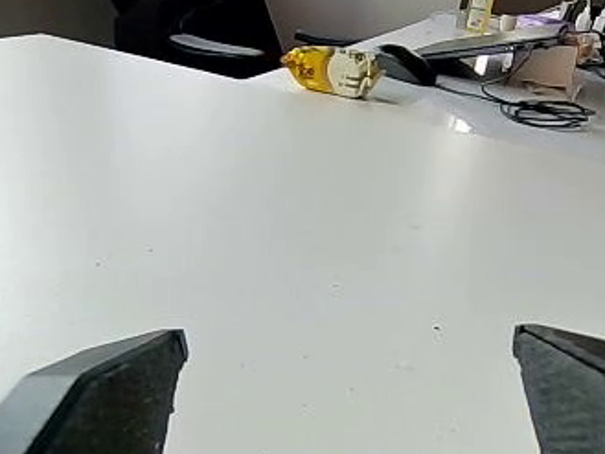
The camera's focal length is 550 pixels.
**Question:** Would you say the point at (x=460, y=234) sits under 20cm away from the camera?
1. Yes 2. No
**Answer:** 2

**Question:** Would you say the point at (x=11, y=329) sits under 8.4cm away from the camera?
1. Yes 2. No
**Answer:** 2

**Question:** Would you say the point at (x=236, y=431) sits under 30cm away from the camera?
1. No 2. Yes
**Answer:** 2

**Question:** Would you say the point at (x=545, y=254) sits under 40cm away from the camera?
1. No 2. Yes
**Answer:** 2

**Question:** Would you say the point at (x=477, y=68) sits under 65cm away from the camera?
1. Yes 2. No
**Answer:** 2

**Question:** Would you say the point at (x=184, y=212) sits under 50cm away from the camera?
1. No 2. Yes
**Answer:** 2

